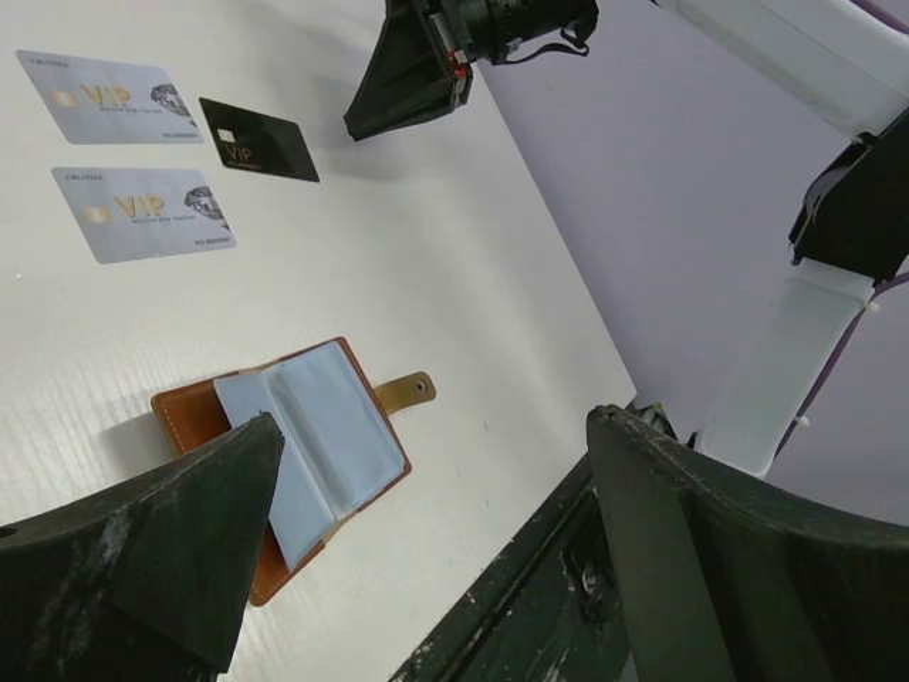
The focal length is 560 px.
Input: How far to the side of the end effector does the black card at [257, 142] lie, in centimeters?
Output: Left: 14 centimeters
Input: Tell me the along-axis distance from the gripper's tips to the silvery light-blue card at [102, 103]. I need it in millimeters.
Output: About 222 millimeters
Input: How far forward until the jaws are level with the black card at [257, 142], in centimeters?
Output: About 28 centimeters
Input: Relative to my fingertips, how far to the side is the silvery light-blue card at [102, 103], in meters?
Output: Left: 0.19 meters
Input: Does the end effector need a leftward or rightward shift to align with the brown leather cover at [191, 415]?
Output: Left
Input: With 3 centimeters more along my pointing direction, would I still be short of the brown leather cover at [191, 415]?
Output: Yes
